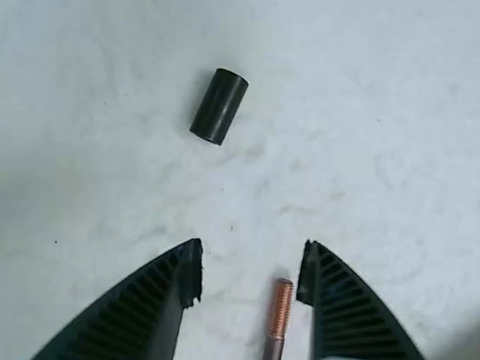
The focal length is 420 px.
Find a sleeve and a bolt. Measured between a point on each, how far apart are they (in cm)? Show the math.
Sleeve: pixel (220, 105), depth ≈ 19.9 cm
Bolt: pixel (271, 353), depth ≈ 21.8 cm
Offset in the image plane ≈ 12.8 cm
Depth offset = 21.8 − 19.9 = 1.9 cm
Total distance = √(offset in the image plane² + depth offset²) = √(12.8² + 1.9²) = 12.9 cm
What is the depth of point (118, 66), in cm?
20.9
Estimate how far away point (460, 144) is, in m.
0.226
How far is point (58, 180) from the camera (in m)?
0.210
